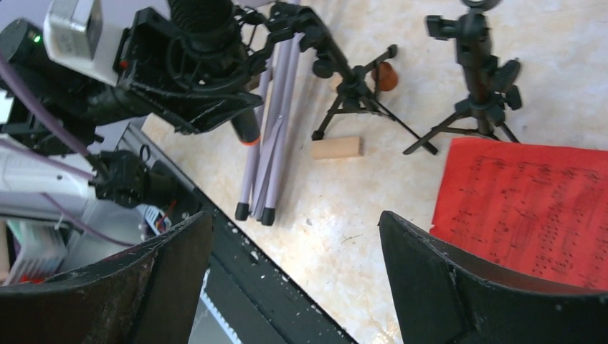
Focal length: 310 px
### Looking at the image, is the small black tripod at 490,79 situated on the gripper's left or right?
right

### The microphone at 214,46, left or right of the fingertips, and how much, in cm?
left: 7.0

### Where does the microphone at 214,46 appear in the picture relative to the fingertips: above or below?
above

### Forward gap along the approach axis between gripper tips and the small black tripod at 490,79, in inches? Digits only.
4.4

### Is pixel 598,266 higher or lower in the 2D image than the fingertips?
lower

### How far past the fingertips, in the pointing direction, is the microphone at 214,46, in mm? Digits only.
163

